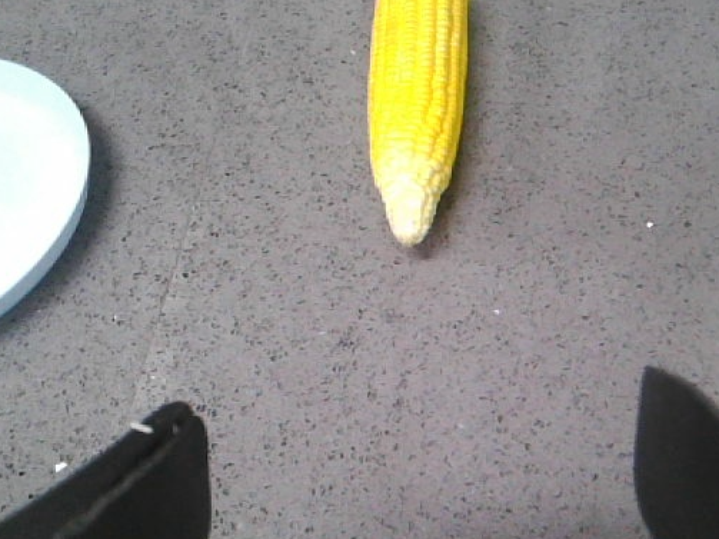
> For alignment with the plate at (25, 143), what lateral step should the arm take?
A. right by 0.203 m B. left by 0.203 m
B. left by 0.203 m
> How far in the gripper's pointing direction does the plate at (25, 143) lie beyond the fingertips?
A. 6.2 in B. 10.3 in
B. 10.3 in
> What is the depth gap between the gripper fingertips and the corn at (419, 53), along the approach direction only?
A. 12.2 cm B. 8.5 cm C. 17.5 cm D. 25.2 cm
D. 25.2 cm
